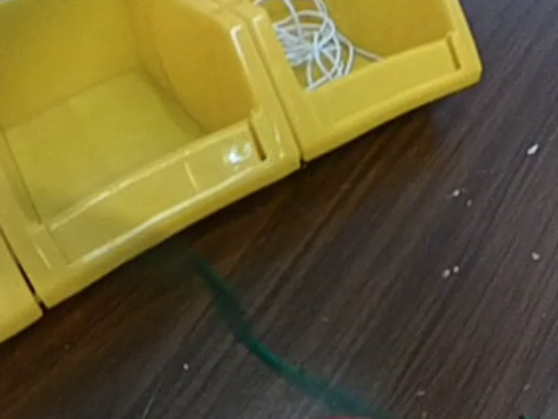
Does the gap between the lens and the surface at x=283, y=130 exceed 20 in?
No.
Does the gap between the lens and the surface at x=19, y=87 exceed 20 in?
No.
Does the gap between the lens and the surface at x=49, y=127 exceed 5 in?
Yes.
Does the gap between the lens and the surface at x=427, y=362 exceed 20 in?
No.
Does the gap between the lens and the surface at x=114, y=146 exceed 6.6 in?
Yes.
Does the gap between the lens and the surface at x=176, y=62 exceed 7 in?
Yes.
